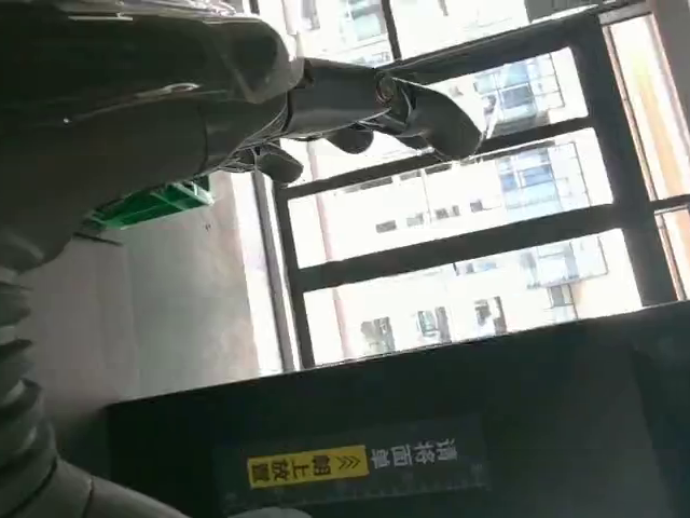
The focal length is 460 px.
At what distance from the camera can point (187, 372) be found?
0.533 meters

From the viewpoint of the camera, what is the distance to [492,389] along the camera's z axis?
315mm

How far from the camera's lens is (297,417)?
0.344 meters

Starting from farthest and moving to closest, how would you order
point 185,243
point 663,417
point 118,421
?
point 185,243, point 118,421, point 663,417

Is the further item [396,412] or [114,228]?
[114,228]

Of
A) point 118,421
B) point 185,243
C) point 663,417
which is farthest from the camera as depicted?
point 185,243

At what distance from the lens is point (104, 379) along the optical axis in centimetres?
39.8

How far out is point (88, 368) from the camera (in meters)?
0.385

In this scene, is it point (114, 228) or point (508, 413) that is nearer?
point (508, 413)

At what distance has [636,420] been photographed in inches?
11.61

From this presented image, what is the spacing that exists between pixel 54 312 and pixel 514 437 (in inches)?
13.94

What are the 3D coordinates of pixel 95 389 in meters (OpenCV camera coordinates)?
(-0.204, 0.107, 0.384)

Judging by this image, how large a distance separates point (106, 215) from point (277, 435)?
0.850ft

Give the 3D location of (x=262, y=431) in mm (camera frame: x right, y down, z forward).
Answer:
(-62, 130, 350)

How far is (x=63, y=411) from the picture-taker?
13.73 inches

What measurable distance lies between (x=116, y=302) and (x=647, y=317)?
44.0cm

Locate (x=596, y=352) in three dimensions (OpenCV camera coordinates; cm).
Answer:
(17.1, 6.4, 30.5)

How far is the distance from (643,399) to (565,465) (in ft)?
0.222

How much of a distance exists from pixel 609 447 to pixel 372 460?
16.0cm

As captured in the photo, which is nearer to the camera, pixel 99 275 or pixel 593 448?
pixel 593 448

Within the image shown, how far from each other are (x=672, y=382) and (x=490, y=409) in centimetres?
12.1

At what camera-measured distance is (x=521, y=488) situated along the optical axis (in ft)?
0.990

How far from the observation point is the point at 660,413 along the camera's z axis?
0.293 m
